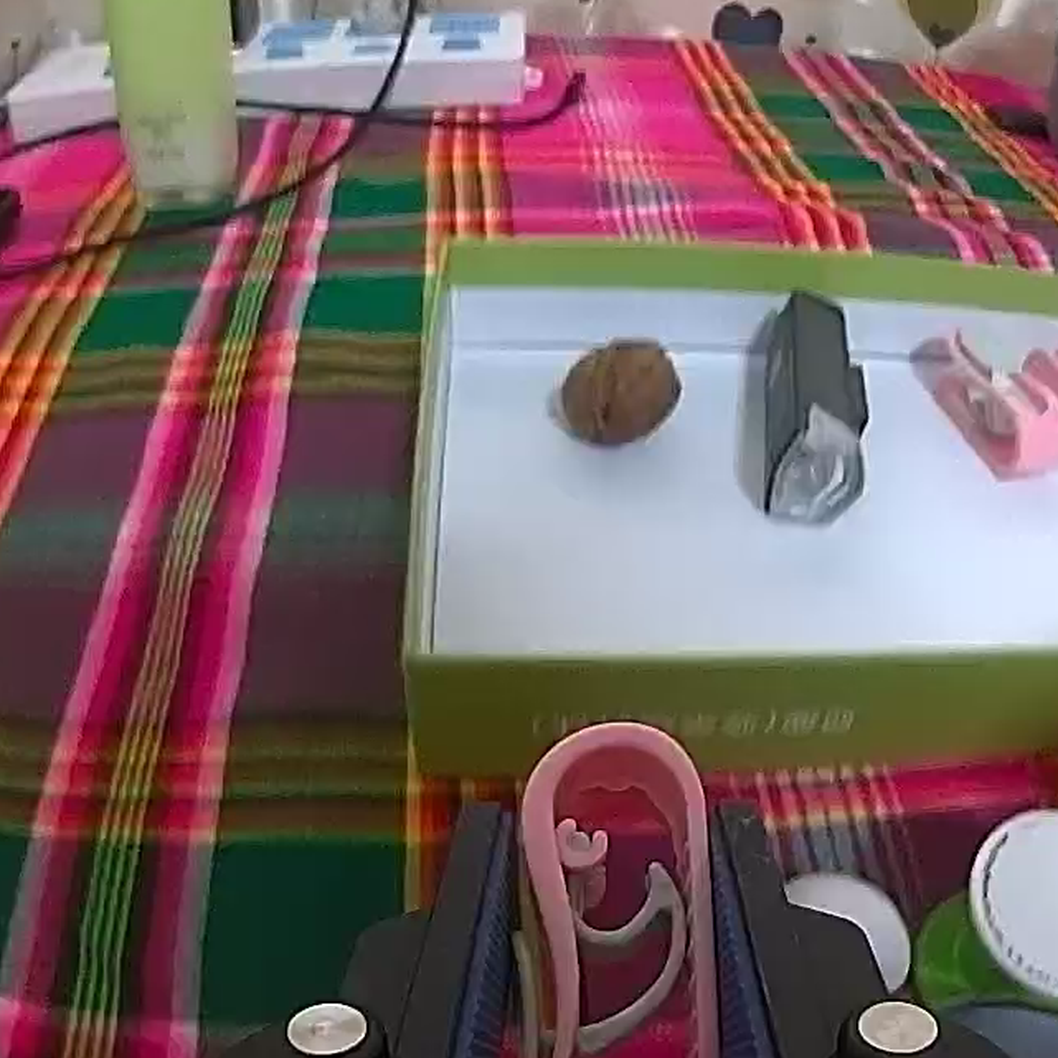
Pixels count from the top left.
Input: Between the black flashlight and the image centre, which has the larger pixel x-coordinate, the object or the centre? Return JSON.
Output: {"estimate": "the object"}
Input: If the only one of the walnut and the power strip left unmoved is the one nearest the lens, is the walnut left unmoved? Return JSON.
Output: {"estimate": "yes"}
Input: A vertical line starts at the photo's centre and slides sideways. To cross the power strip before reaching a side edge, which way should it slide, right or left? Return JSON.
Output: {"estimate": "left"}
Input: With fake shallow focus locked on the nearest part of the scene, which of the black flashlight or the power strip would look softer? Return JSON.
Output: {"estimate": "the power strip"}
Input: A graduated filter darkens the photo progressively toward its bottom edge. Which of the green bottle @ <172, 12> or the black flashlight gets darkened more? Return JSON.
Output: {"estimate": "the black flashlight"}
Input: If sunlight bounced off a mirror at the black flashlight and landed on the green bottle @ <172, 12>, which way in the frame would the reflected light travel, right or left? Return JSON.
Output: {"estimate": "left"}
